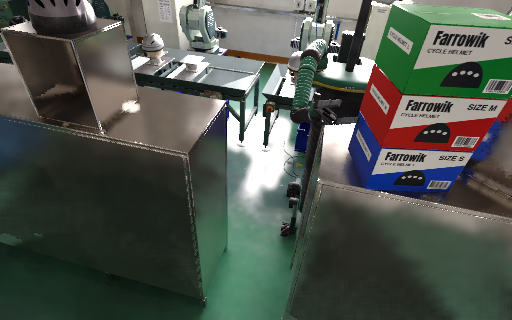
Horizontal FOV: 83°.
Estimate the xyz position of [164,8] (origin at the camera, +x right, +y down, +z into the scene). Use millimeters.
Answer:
(-1302, -2156, 4157)

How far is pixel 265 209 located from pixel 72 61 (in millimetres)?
1806

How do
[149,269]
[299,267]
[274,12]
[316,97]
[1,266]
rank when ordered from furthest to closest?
[274,12], [1,266], [149,269], [299,267], [316,97]

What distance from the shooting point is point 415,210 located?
1.023 meters

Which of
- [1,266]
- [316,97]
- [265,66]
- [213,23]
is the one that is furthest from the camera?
[265,66]

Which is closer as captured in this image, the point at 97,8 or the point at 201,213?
the point at 201,213

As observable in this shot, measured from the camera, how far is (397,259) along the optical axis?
46.98 inches

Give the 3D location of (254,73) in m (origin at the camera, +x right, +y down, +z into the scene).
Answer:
(-0.018, -1.032, 3.484)

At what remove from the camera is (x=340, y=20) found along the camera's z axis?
4660mm

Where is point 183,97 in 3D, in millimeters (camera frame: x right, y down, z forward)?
(-367, -317, 1479)

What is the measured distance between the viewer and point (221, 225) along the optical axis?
191.0cm

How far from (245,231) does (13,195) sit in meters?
1.541

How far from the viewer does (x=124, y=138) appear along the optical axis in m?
1.174

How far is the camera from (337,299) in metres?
1.475

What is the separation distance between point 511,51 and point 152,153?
116.6cm

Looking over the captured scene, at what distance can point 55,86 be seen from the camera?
1295 millimetres

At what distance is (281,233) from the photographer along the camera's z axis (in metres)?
2.414

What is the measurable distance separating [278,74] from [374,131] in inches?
102.41

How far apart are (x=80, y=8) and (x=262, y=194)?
2.040 meters

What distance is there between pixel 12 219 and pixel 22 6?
5.594m

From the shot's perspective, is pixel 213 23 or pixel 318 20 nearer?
pixel 318 20

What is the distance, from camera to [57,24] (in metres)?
1.010

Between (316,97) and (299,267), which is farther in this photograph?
(299,267)
